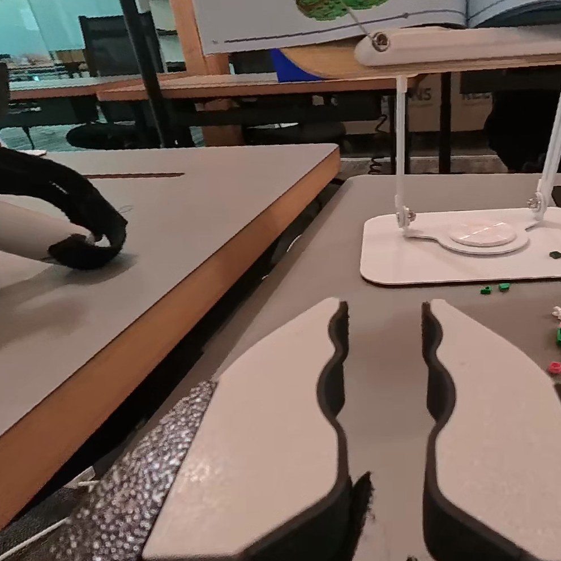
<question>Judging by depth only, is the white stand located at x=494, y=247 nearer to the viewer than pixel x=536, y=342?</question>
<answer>no</answer>
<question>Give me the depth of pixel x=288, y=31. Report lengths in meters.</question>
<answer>approximately 0.342 meters</answer>
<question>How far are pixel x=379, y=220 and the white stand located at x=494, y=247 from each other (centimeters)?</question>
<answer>approximately 14.1 centimeters</answer>
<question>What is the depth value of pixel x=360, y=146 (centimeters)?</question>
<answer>approximately 423.9 centimeters</answer>
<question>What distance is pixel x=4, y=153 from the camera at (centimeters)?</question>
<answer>approximately 34.2 centimeters</answer>
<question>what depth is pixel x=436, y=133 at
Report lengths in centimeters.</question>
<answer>approximately 400.7 centimeters</answer>
